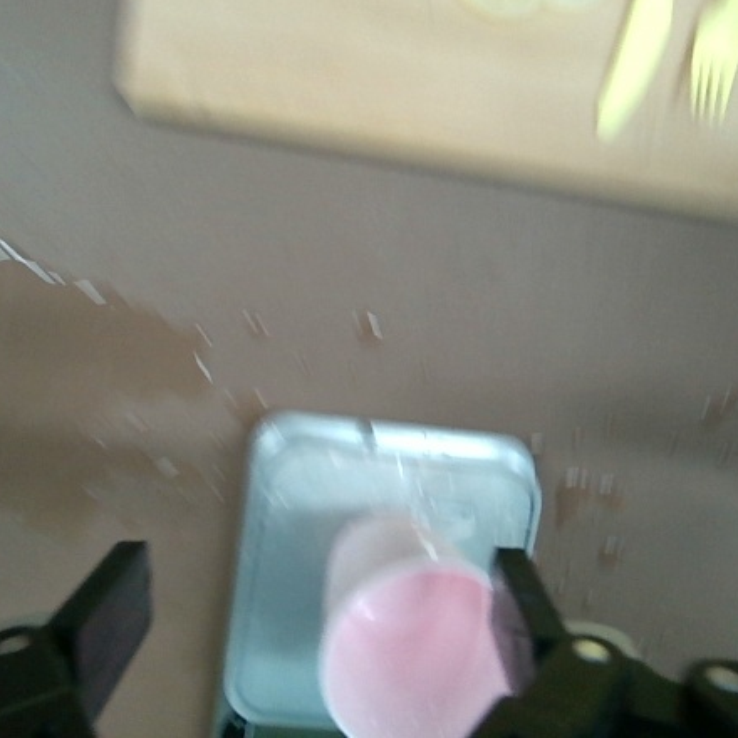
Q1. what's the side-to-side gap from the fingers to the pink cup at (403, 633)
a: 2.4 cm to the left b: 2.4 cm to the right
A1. b

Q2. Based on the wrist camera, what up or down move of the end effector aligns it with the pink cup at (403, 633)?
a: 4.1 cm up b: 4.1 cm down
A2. b

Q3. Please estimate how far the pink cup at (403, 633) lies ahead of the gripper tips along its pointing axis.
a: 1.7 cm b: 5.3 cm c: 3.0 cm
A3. b

